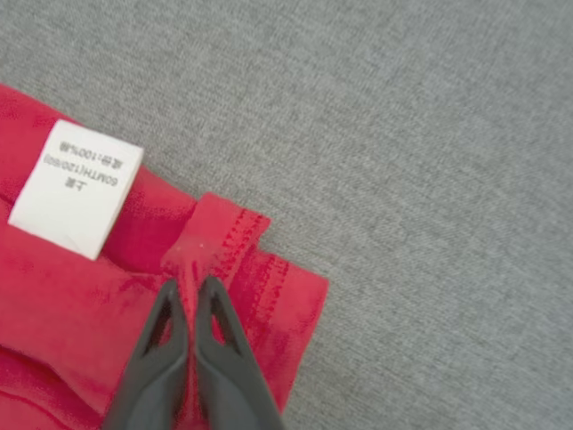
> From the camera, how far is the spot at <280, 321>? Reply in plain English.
The image puts the spot at <280, 321> at a depth of 13.2 centimeters.
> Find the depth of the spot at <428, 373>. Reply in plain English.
In this image, the depth of the spot at <428, 373> is roughly 15.1 centimeters.
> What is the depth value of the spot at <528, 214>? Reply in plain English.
In camera coordinates, the spot at <528, 214> has a depth of 16.3 centimeters.
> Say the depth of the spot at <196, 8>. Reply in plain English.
The camera depth at the spot at <196, 8> is 14.8 centimeters.
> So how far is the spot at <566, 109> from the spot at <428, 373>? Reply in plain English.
A string stretched from the spot at <566, 109> to the spot at <428, 373> would measure 9.8 centimeters.
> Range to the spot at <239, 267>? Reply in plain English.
The z-distance from the camera to the spot at <239, 267> is 12.9 centimeters.
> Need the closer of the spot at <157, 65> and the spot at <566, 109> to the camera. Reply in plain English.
Of the spot at <157, 65> and the spot at <566, 109>, the camera is closer to the spot at <157, 65>.
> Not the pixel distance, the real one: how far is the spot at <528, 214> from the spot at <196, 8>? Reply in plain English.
The estimated distance from the spot at <196, 8> to the spot at <528, 214> is 12.7 centimeters.
